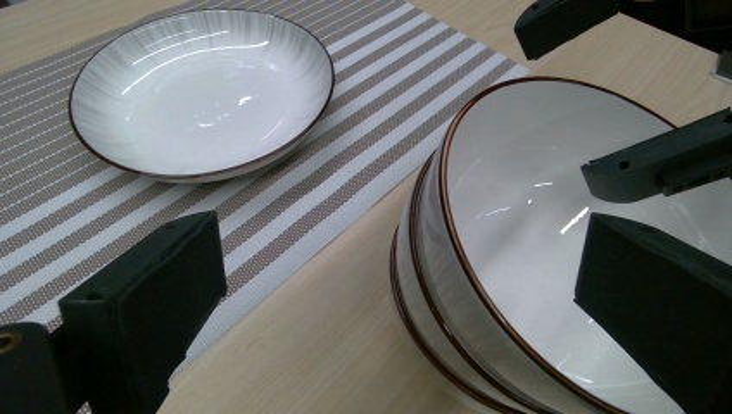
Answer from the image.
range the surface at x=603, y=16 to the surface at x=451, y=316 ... 151 millimeters
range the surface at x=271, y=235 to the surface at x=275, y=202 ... 25 millimeters
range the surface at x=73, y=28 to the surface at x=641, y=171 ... 454 millimeters
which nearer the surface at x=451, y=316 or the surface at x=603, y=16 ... the surface at x=451, y=316
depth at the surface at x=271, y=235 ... 238 millimeters
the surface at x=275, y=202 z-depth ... 252 millimeters
